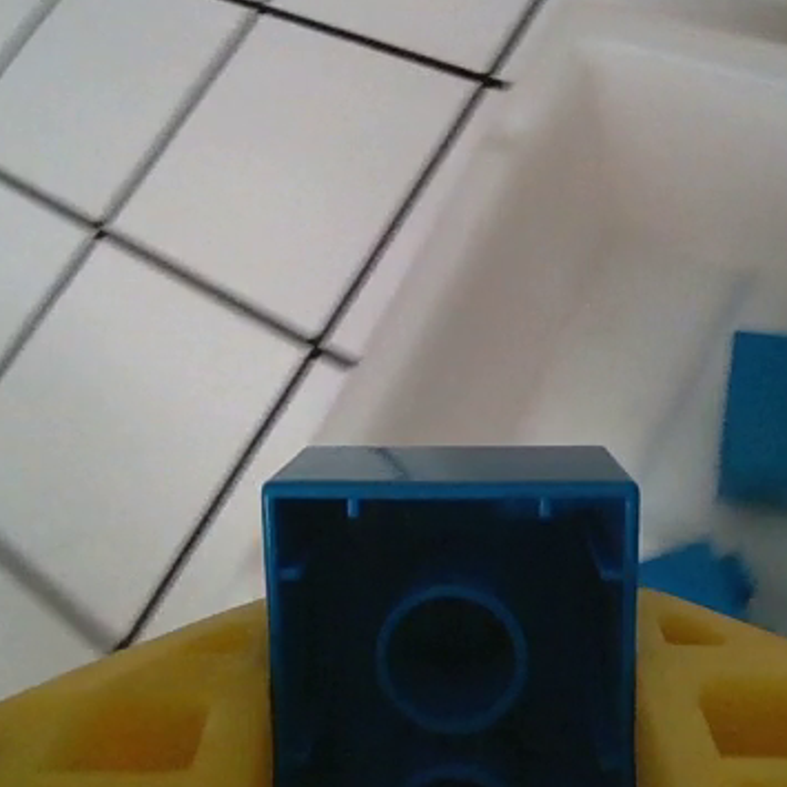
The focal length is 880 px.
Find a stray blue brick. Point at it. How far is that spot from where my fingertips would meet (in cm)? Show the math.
Where the fingertips would meet: at (448, 645), depth ≈ 9.3 cm
Stray blue brick: at (453, 588), depth ≈ 6.8 cm
Ahead = object depth - fingertip depth = 6.8 - 9.3 = -2.5 cm
Right of the fingertips ≈ 0.0 cm
Down from the fingertips ≈ -1.4 cm
Straight-line distance = √(ahead² + right² + down²) = √((-2.5)² + 0.0² + (-1.4)²) = 2.9 cm
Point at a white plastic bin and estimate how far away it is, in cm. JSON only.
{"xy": [675, 189], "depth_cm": 19.8}
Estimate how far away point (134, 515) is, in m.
0.254
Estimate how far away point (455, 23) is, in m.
0.290
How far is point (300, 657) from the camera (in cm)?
7.2
